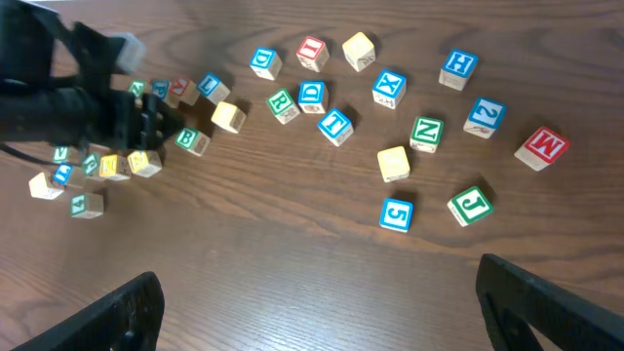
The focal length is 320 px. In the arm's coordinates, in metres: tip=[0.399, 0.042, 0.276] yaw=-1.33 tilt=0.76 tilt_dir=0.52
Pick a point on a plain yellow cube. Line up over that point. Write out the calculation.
Plain yellow cube: pixel (229, 116)
Going straight down, the gripper lands at: (374, 276)
Error right in the picture ≈ -0.178 m
Error up in the picture ≈ 0.203 m
Picture right, in the arm's axes = (cos(yaw), sin(yaw)) = (cos(-1.33), sin(-1.33)) = (0.238, -0.971)
Picture up, in the arm's axes = (-sin(yaw), cos(yaw)) = (0.971, 0.238)
Move = error right × picture right + error up × picture up = -0.178 × (0.238, -0.971) + 0.203 × (0.971, 0.238) = (0.155, 0.221) m
Target = tip + move = (0.399, 0.042) + (0.155, 0.221) = (0.554, 0.263) m
Length of the move = √(0.155² + 0.221²) = 0.270 m
Lined up before the move (within 0.02 m)? 0.270 ≥ 0.02, so no
